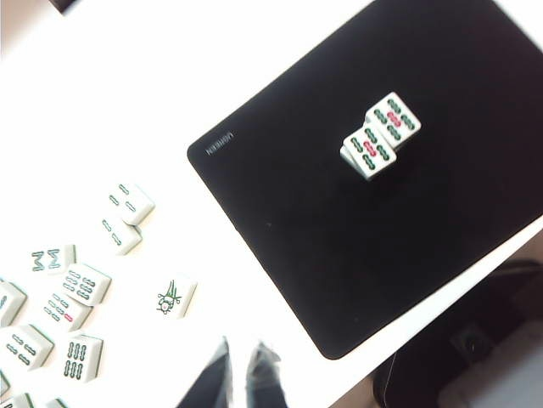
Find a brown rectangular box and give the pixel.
I can't find the brown rectangular box in this picture.

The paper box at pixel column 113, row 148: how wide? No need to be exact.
No paper box in view, so I can't say.

